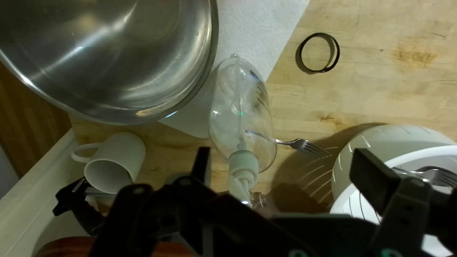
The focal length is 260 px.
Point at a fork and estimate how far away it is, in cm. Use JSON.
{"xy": [302, 145], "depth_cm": 51.2}
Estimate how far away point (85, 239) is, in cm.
49.6
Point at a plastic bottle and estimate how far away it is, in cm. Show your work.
Position in the image: (240, 115)
Opposite edges: (210, 135), (272, 125)
Span in the image = √((272 - 210)² + (135 - 125)²) = 63 px
True span ≈ 7.7 cm
Distance from the camera = focal length · true span / span in the image = 260 · 7.7 / 63 = 31.8 cm
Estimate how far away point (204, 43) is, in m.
0.387
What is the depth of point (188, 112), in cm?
46.7
